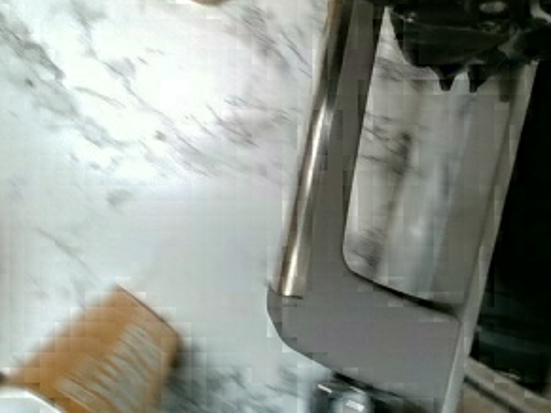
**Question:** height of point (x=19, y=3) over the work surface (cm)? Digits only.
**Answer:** 0.0

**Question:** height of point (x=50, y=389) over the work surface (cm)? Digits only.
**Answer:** 15.2

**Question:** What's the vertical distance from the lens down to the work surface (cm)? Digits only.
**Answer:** 36.9

